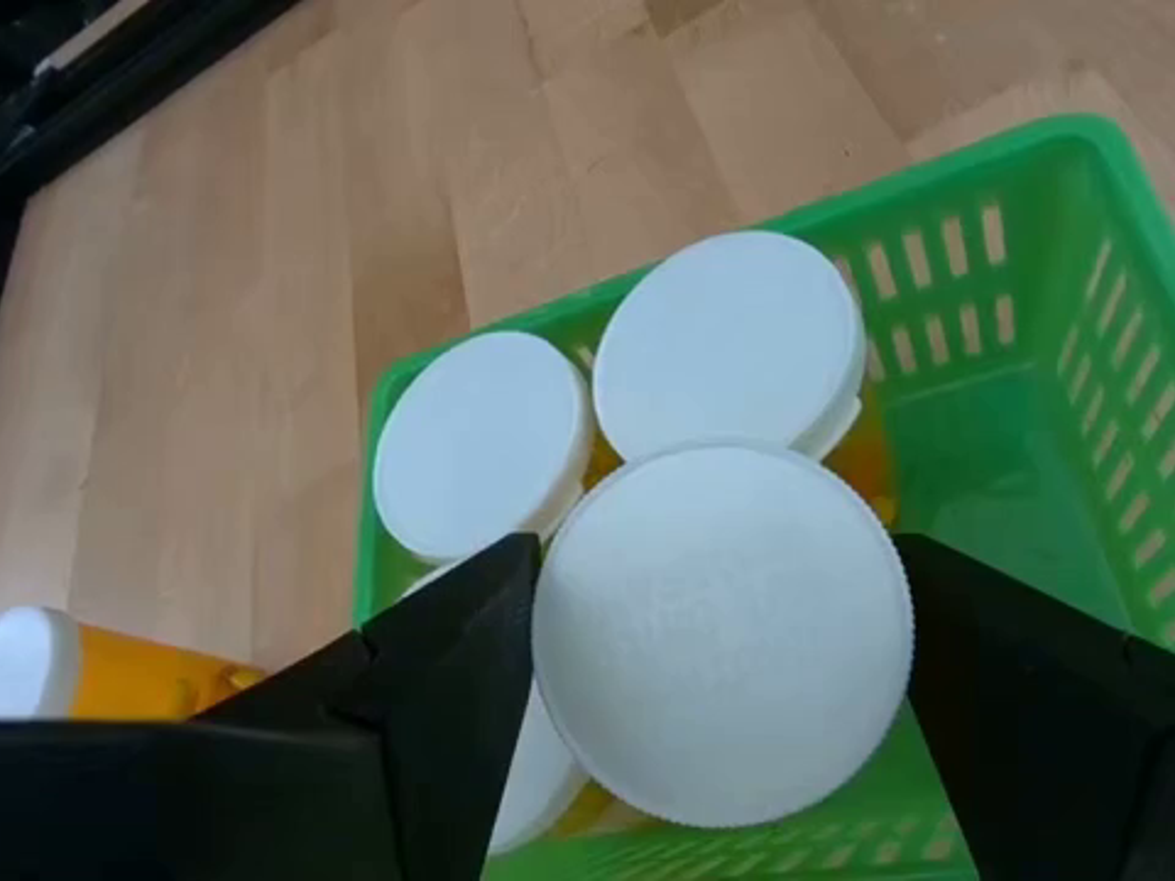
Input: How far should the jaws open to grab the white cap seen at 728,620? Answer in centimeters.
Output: 4.3 cm
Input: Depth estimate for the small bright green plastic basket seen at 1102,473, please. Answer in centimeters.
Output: 15.1 cm
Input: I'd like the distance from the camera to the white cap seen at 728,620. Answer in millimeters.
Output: 89 mm
